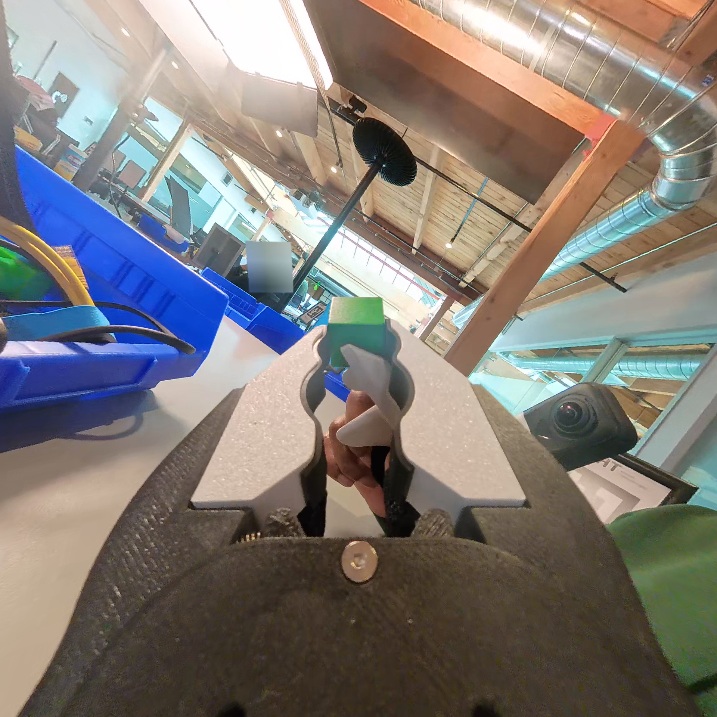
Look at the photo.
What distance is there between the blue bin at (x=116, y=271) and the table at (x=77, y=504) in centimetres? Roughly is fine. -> 21 cm
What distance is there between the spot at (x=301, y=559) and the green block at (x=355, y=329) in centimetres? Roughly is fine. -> 10 cm
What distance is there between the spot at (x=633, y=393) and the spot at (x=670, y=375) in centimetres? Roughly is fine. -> 110 cm
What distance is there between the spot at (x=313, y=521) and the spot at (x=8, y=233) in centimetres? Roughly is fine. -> 28 cm
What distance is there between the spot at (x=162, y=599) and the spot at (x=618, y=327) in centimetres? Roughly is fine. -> 373 cm
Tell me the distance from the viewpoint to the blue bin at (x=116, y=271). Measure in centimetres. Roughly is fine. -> 27 cm
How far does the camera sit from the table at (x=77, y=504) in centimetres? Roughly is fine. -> 14 cm
